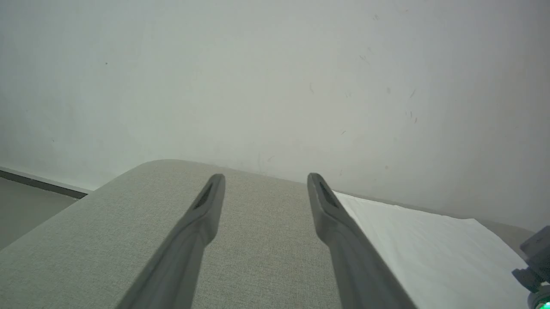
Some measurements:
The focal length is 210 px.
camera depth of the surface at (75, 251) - 26.2 cm.
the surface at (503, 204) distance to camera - 62.0 cm.
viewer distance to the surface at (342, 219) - 7.5 cm.
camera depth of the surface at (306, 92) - 58.8 cm.
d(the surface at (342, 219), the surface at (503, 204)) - 89.4 cm.
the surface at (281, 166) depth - 68.7 cm.
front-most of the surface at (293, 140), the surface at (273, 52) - The surface at (273, 52).
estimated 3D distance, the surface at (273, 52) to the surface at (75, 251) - 55.5 cm.
